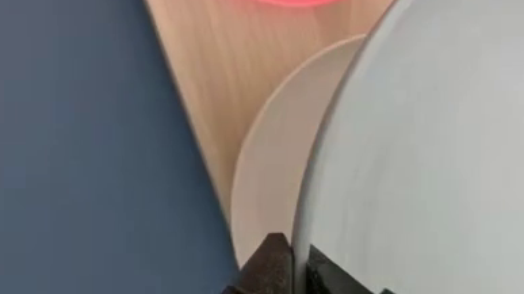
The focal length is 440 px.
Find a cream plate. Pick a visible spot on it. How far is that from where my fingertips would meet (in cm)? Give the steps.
Where the fingertips would meet: pixel (287, 250), depth ~ 10.9 cm
Cream plate: pixel (276, 159), depth ~ 27.1 cm
Ahead = object depth - fingertip depth = 27.1 - 10.9 = 16.2 cm
Right of the fingertips ~ 0.9 cm
Down from the fingertips ~ -2.8 cm
Distance = sqrt(ahead**2 + right**2 + down**2) = sqrt(16.2**2 + 0.9**2 + (-2.8)**2) = 16.5 cm
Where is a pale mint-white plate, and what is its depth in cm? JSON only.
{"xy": [513, 159], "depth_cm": 14.0}
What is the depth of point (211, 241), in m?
0.31
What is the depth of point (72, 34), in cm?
26.4
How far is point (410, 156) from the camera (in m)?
0.13
